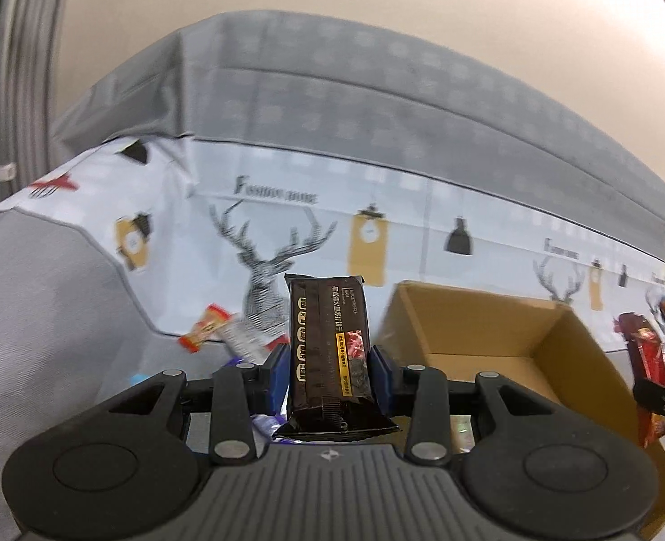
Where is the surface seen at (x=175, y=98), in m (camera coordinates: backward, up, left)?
(-0.440, 0.272, 0.249)

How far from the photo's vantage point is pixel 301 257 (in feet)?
1.66

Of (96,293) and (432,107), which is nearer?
(96,293)

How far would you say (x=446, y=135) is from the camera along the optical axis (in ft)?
1.76

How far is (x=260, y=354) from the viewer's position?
36.8cm

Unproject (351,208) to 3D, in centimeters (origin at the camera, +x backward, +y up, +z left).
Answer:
(-52.8, 9.8, -3.0)

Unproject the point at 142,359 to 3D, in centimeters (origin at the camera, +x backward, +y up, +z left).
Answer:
(-32.9, -10.2, 21.7)

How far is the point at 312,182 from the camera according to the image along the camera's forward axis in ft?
1.69

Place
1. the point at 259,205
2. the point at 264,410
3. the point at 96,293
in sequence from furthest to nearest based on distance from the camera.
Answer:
the point at 259,205 > the point at 96,293 > the point at 264,410

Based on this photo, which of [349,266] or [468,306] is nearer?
[468,306]

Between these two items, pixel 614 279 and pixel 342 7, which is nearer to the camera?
pixel 342 7

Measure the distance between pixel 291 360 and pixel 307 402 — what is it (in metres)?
0.02

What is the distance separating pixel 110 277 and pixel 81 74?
0.67 metres

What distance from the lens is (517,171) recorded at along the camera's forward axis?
1.882ft

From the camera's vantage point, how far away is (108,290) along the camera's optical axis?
0.902ft

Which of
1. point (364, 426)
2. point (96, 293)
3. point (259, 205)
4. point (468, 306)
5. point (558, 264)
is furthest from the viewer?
point (558, 264)

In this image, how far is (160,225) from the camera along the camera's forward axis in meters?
0.39

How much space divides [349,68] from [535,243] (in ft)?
1.63

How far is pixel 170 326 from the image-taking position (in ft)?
1.25

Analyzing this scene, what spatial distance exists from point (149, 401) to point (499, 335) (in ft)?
1.44

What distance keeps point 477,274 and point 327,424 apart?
20.36 inches

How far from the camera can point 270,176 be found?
0.50 metres

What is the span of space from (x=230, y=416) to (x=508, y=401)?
0.07m
